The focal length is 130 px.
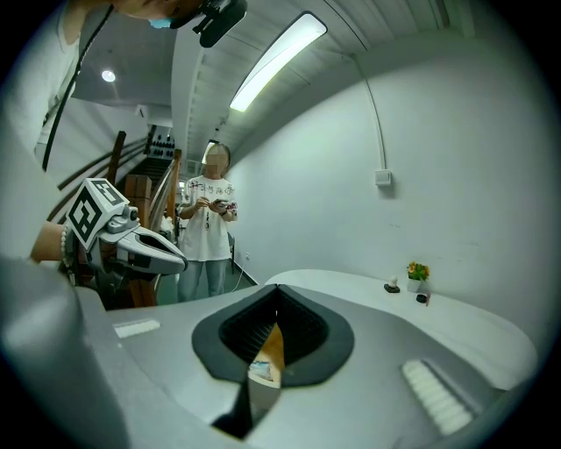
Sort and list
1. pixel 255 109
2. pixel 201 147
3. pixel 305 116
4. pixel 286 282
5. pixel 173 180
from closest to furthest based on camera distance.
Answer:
pixel 286 282
pixel 305 116
pixel 255 109
pixel 173 180
pixel 201 147

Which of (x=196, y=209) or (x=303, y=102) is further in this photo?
(x=303, y=102)

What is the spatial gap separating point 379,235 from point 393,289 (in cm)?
29.5

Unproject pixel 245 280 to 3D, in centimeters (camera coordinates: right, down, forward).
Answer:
(-53.3, 95.4, 198.2)

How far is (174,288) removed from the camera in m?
1.429

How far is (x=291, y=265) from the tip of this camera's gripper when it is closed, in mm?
1165

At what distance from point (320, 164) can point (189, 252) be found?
3.791ft

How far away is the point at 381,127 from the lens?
0.576m

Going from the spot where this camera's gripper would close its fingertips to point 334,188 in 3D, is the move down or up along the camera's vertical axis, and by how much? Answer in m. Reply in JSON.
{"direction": "up", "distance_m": 0.276}

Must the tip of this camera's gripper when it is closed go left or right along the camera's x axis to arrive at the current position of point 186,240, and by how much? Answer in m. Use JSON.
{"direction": "left", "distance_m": 0.635}

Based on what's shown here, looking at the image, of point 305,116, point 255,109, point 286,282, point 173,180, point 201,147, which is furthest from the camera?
point 201,147

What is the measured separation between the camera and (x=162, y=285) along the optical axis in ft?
4.654

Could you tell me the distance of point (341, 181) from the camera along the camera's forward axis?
2.723 feet

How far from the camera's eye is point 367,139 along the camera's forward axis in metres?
0.660

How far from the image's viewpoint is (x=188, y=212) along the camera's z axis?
79.9 cm

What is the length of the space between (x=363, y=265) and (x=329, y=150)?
83.7 centimetres

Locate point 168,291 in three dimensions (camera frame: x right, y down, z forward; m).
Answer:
(-1.478, 0.950, 1.338)

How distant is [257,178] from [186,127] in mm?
1453

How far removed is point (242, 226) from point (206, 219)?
55.17 inches

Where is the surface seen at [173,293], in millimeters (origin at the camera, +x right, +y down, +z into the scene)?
(-1374, 950, 1329)

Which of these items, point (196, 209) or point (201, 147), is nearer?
point (196, 209)

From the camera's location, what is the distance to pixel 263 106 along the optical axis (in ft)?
4.906

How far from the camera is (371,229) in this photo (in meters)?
0.668

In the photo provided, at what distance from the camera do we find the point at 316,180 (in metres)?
0.999

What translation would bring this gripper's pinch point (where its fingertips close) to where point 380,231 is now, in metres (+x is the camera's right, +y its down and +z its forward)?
(0.567, 0.009, 0.516)

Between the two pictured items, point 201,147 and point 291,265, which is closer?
point 291,265

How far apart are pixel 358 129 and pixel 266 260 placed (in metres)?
1.555
